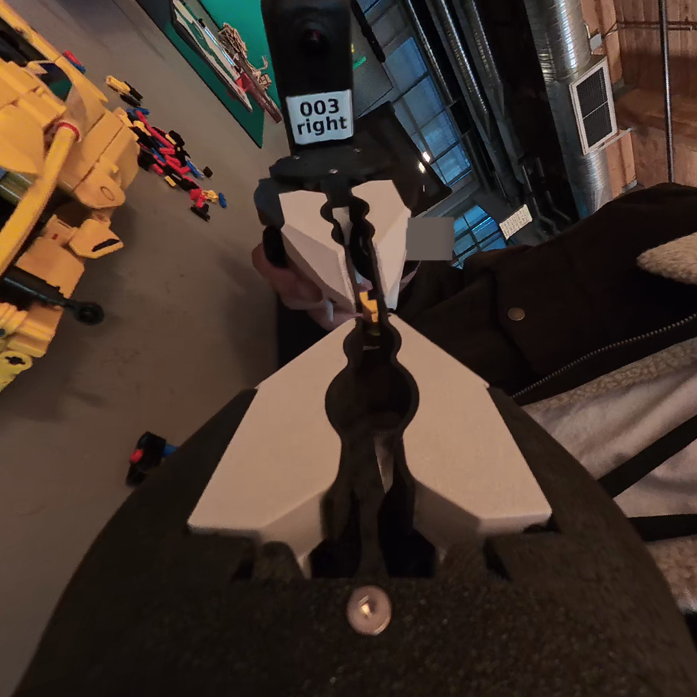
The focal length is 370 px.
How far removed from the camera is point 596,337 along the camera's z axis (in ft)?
0.926

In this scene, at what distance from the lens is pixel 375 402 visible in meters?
0.367

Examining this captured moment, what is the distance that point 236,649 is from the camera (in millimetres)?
47

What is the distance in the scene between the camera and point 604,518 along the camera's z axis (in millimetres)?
61

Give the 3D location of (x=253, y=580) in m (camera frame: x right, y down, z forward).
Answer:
(-0.013, 0.033, 0.054)

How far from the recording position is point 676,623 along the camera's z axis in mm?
48

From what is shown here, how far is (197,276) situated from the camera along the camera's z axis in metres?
0.276

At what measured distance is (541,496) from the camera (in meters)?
0.065

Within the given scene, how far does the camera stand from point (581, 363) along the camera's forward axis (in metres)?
0.274

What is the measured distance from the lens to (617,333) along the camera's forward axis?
0.905 ft

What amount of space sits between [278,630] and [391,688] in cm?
1.6

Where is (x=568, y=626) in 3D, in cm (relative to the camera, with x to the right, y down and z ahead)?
(2.9, 3.6, 4.5)

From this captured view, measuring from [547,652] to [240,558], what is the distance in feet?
0.149

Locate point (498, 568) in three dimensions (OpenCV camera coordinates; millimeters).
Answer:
(24, 35, 57)

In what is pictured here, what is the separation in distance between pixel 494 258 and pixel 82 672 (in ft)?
1.355
